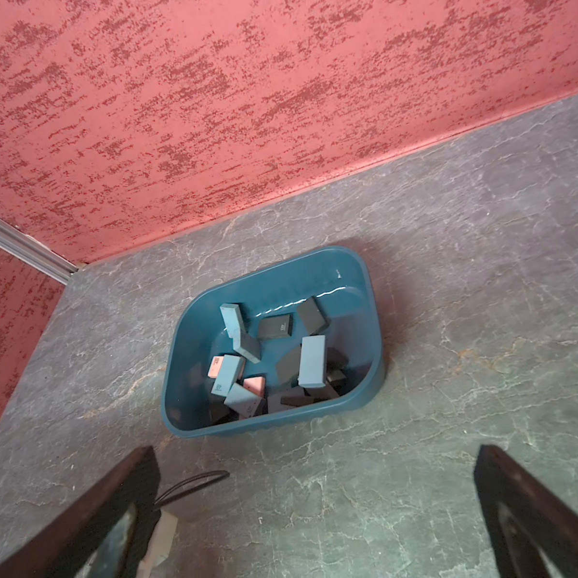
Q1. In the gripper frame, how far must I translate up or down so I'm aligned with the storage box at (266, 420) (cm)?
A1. 14.0 centimetres down.

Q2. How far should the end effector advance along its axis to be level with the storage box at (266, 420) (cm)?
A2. About 14.3 centimetres.

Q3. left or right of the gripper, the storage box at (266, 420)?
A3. Left.

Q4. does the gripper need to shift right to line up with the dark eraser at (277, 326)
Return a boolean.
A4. False

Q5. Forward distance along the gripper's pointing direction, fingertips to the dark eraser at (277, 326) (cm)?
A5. About 27.7 centimetres.

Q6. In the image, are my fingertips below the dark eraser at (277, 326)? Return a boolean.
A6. True.

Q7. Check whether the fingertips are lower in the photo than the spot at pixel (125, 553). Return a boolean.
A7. False.

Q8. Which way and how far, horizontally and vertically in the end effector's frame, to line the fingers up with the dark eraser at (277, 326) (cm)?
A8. 5.0 centimetres left; 13.8 centimetres down.

